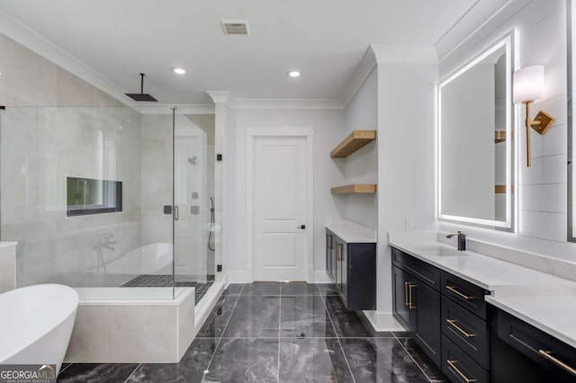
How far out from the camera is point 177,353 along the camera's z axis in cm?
200

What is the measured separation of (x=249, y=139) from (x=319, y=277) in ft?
7.73

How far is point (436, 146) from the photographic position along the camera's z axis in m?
2.53

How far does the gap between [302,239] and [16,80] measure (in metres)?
3.55

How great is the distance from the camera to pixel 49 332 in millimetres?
1479

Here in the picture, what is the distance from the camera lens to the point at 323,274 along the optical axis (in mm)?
3842

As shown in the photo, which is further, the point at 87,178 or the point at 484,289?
the point at 87,178

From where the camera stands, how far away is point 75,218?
8.59ft

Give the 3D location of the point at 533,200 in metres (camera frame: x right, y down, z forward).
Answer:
(1.55, 0.06, 1.59)

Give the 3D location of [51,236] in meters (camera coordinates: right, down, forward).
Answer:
(-2.26, 0.43, 2.41)

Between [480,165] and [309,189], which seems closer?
[480,165]

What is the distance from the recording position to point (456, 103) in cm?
228

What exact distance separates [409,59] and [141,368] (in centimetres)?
360

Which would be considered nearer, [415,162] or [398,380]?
[398,380]

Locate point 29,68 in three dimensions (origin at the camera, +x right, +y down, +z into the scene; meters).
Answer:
(-2.35, -1.12, 2.29)

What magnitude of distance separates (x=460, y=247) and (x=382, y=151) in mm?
1086

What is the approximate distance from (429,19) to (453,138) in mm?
1029

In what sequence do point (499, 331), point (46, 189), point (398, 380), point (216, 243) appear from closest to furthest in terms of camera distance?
point (499, 331), point (398, 380), point (46, 189), point (216, 243)

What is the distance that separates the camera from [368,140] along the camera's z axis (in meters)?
2.71

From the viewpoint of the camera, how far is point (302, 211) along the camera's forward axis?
392 cm

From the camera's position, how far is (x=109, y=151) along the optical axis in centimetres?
297

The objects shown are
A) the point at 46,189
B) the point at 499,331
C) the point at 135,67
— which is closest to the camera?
the point at 499,331

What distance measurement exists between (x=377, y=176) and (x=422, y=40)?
52.9 inches
